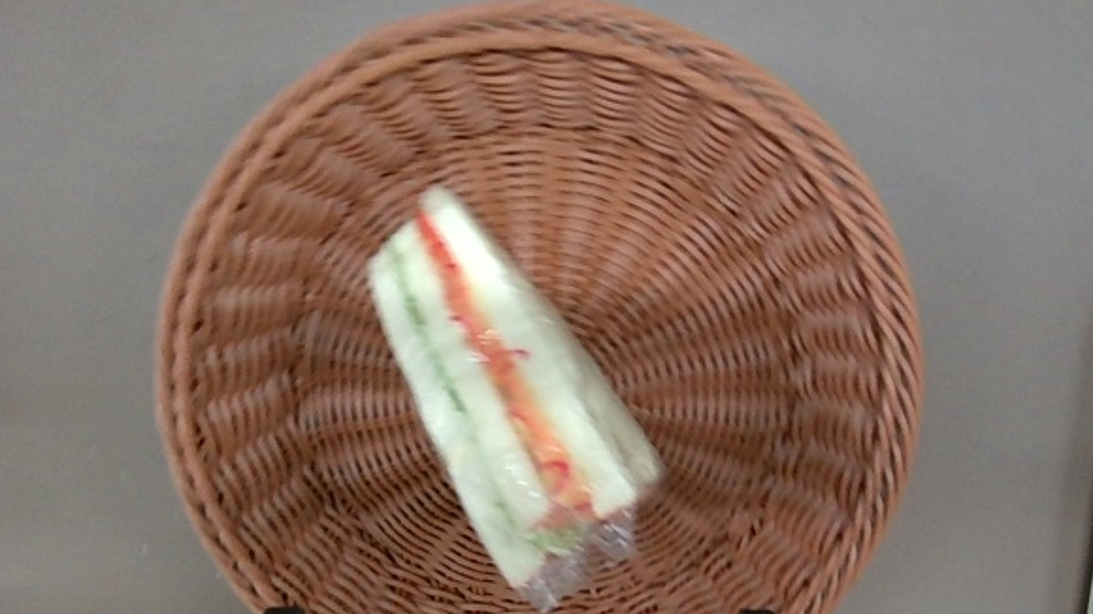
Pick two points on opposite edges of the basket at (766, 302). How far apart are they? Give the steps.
Physical size ≈ 29.0 cm
Edges: (229, 579), (847, 154)
Size in pixels = √((847 − 229)² + (579 − 154)²) = 750 px
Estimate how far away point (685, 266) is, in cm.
30.9
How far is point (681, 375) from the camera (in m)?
0.320
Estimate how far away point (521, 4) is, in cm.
24.3
